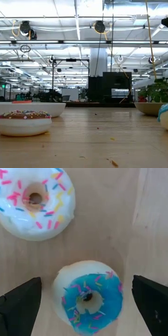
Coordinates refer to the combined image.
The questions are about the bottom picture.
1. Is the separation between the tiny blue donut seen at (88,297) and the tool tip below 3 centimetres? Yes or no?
Yes
